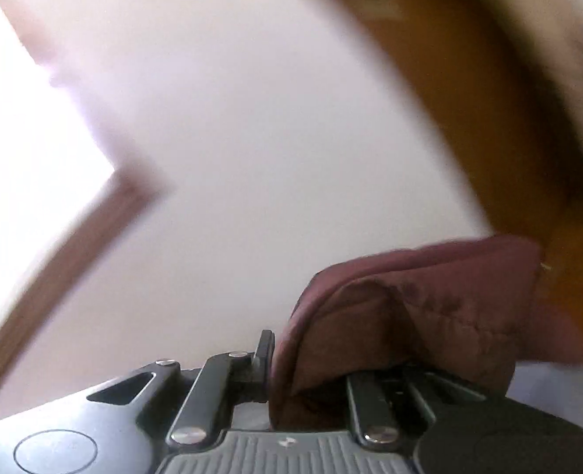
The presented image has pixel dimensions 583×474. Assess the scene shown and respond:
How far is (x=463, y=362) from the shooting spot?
7.9 cm

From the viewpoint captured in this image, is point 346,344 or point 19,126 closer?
point 346,344

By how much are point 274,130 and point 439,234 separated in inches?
16.57

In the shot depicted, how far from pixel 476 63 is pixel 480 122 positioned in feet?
0.50

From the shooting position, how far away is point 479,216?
71.9cm

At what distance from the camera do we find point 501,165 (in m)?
0.70

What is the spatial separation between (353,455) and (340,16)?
2.452ft

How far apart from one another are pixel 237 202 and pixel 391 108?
0.37 m

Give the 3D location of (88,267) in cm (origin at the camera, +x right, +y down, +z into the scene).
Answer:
(-38.6, 5.0, 54.9)

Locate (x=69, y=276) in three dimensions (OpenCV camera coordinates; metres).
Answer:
(-0.434, 0.069, 0.542)

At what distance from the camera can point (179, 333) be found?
0.59 metres

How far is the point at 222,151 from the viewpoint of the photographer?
581mm

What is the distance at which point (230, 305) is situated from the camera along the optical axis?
60.9cm

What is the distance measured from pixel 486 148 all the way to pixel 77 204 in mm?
913

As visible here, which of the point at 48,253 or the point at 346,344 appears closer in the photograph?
the point at 346,344

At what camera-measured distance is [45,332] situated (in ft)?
1.75

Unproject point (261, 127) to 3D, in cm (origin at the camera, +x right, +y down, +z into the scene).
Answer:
(-5.5, -20.2, 59.1)

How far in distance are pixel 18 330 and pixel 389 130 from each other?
2.955ft

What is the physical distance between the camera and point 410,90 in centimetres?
63.0

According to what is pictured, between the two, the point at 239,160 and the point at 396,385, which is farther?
the point at 239,160

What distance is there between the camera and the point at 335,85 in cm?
60.9
